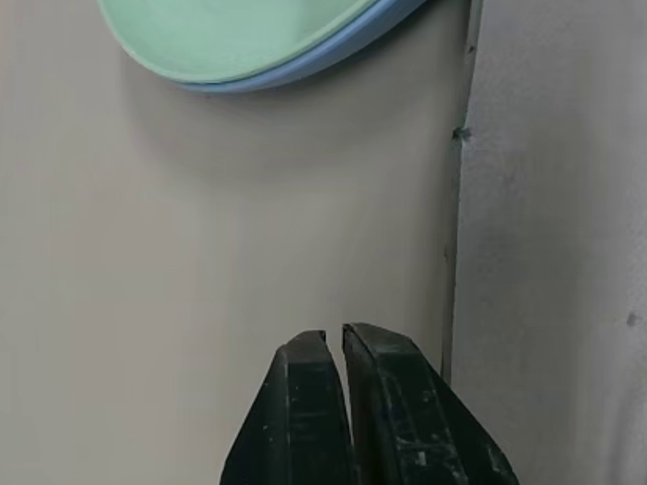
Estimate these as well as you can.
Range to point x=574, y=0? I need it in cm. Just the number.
12.7
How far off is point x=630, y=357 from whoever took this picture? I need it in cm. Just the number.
11.1
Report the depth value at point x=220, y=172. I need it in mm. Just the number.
211
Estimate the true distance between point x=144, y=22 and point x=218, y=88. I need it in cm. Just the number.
6.3
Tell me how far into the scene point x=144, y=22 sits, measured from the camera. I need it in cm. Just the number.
22.8
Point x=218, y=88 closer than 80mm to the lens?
No
